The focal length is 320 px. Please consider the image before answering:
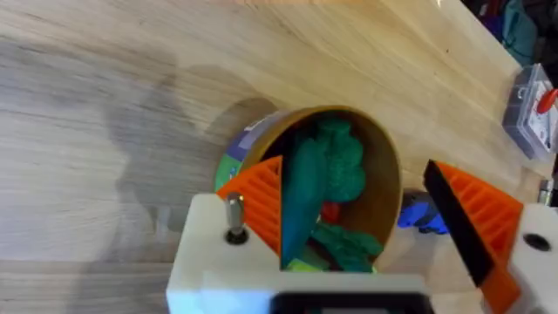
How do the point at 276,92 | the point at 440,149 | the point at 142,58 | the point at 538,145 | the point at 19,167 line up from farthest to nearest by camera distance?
the point at 538,145, the point at 440,149, the point at 276,92, the point at 142,58, the point at 19,167

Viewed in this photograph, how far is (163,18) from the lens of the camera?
242 millimetres

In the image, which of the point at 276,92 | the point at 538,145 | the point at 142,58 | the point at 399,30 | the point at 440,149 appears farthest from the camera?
the point at 538,145

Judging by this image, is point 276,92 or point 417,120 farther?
point 417,120

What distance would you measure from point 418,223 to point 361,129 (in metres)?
0.252

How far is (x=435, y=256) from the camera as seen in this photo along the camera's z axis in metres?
0.519

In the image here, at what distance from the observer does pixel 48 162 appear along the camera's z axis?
0.211 meters

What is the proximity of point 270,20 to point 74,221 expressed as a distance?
23.2 centimetres

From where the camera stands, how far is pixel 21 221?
0.206m

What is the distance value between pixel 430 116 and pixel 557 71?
2.065 m

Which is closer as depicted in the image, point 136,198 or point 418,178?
point 136,198

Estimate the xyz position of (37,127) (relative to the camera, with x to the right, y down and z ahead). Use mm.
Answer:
(-155, -21, 206)

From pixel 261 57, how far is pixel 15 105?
188 millimetres

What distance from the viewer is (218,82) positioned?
273 mm

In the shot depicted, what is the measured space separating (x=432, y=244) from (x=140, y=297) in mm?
441

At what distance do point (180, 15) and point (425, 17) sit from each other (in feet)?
1.117

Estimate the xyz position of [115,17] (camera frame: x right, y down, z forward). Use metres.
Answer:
(-0.114, -0.101, 0.224)

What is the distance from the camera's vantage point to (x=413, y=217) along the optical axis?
40.8 centimetres

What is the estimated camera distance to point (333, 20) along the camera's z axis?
339 millimetres

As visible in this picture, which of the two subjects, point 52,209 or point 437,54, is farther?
point 437,54

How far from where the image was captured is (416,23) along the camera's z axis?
42.2cm

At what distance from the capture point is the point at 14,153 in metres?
0.200

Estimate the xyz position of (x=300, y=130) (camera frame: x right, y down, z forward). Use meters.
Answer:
(0.016, -0.020, 0.218)
